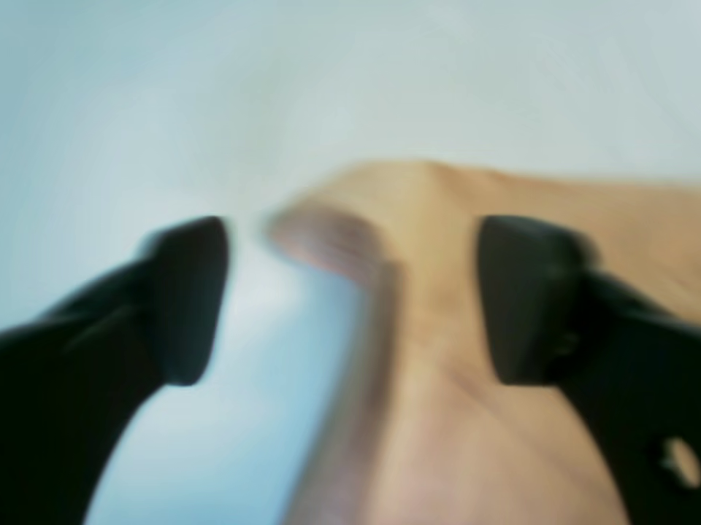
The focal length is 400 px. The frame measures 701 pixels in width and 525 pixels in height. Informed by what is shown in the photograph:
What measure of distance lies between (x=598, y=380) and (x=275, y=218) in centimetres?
14.6

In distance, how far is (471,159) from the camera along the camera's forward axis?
0.659ft

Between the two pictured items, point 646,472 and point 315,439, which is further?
point 315,439

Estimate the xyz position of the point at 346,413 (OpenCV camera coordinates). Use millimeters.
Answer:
(-1, 59, 154)

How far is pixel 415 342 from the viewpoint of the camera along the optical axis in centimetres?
16.6

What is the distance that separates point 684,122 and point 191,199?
0.27 meters

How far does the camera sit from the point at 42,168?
0.19 meters

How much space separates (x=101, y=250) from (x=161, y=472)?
0.10 metres

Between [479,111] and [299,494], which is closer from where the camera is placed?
[299,494]

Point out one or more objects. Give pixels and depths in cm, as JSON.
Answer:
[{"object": "T-shirt", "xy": [442, 282], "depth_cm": 17.5}]

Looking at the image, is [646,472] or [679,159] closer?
[646,472]

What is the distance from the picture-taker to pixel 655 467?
0.198ft

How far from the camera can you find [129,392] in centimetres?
7.3

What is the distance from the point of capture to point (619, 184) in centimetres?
19.8

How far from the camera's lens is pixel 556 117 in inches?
8.39

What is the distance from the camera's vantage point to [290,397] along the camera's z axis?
0.15 meters

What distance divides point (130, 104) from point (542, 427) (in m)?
0.25

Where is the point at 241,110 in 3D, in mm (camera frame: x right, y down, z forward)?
(-56, -79, 209)
